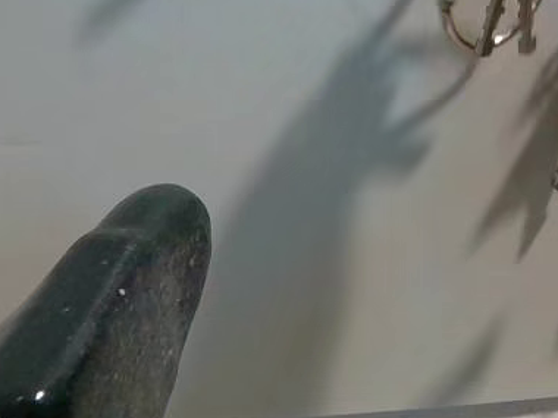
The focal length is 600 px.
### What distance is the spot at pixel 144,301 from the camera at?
That's 75 millimeters.

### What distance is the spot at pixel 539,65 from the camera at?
That's 179 millimeters.

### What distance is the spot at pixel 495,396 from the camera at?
That's 233 millimeters.

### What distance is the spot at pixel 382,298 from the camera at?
That's 195 millimeters.

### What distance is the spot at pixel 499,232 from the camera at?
That's 199 millimeters.

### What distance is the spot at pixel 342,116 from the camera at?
That's 165 millimeters.

